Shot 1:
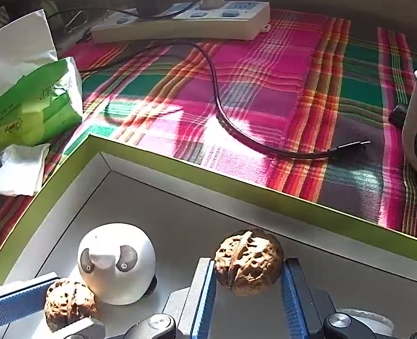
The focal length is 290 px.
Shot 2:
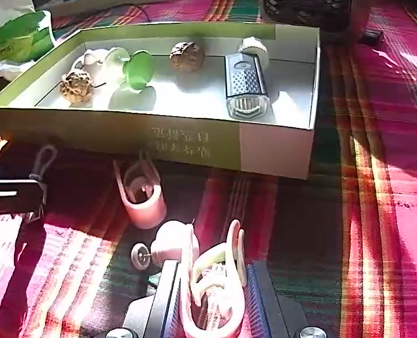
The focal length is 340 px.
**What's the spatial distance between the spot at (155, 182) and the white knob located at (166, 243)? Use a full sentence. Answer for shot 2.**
The real-world distance between the spot at (155, 182) and the white knob located at (166, 243) is approximately 0.045 metres.

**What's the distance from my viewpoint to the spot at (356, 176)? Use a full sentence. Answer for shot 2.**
Looking through the camera, the spot at (356, 176) is about 0.184 metres away.

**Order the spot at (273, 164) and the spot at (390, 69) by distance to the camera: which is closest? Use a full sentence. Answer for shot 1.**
When the spot at (273, 164) and the spot at (390, 69) are compared by distance to the camera, the closer is the spot at (273, 164).

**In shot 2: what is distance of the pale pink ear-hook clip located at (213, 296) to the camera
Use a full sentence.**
Looking through the camera, the pale pink ear-hook clip located at (213, 296) is about 0.106 metres away.

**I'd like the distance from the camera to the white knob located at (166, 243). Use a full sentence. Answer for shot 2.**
Seen from the camera, the white knob located at (166, 243) lies at a depth of 0.138 metres.

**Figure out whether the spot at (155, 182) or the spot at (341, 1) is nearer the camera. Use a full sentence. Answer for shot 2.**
Of the spot at (341, 1) and the spot at (155, 182), the lower depth value goes to the spot at (155, 182).

